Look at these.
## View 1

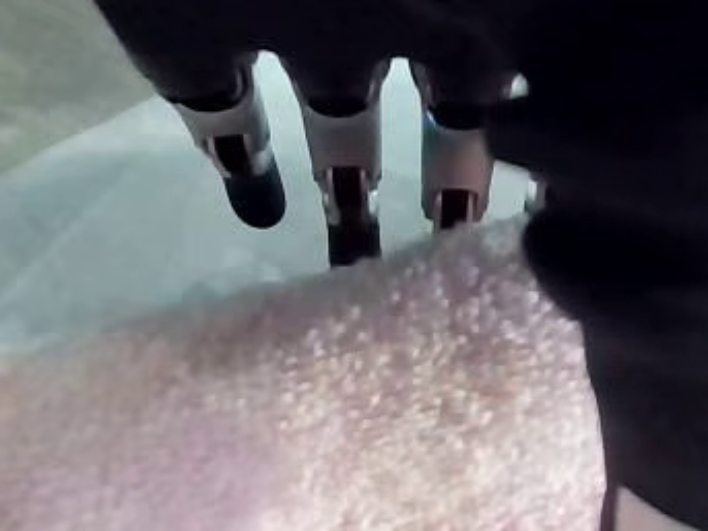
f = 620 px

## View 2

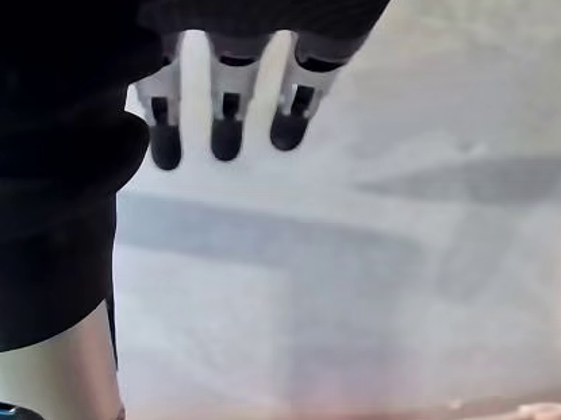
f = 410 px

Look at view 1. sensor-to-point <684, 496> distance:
6.2 centimetres
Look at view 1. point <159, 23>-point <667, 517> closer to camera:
point <667, 517>
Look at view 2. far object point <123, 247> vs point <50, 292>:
point <123, 247>
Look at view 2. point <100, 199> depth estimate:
6.0 centimetres
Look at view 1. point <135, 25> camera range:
9.0 centimetres
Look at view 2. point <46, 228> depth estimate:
5.7 centimetres
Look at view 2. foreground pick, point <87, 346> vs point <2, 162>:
point <2, 162>
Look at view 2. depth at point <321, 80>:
13.7 centimetres
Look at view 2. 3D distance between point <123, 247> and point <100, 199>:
17.7 centimetres
